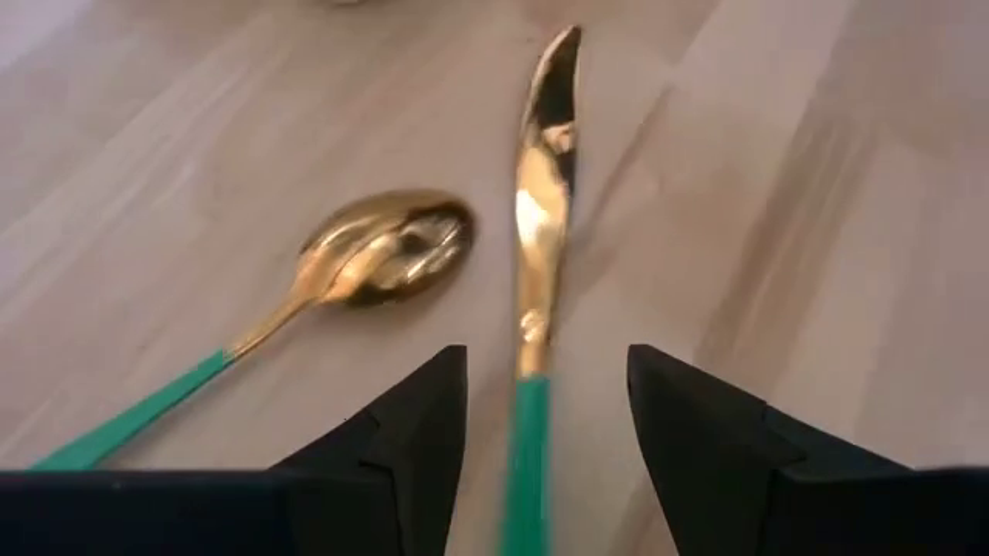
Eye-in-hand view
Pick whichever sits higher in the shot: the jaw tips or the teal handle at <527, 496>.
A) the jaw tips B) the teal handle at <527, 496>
A

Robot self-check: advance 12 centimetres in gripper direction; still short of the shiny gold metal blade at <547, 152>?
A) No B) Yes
A

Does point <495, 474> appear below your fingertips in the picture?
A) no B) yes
B

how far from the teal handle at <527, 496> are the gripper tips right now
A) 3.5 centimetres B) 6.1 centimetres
A

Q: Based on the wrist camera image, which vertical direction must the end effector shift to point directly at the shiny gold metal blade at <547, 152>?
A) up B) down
A

